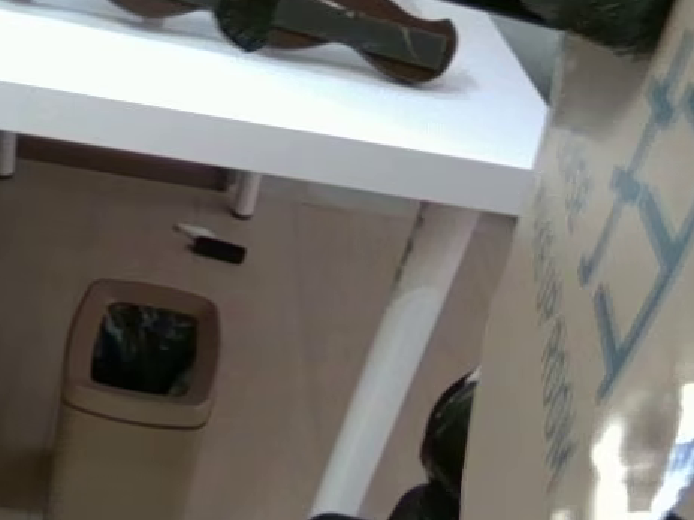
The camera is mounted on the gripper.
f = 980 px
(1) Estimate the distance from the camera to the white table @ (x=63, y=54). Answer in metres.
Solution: Approx. 0.58 m.
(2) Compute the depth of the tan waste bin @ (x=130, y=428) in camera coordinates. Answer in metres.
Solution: Approx. 0.99 m.
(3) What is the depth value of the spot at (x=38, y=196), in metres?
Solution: Approx. 1.71 m.
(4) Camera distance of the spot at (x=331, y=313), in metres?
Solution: Approx. 1.71 m.
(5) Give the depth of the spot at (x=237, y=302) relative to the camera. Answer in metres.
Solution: Approx. 1.65 m.
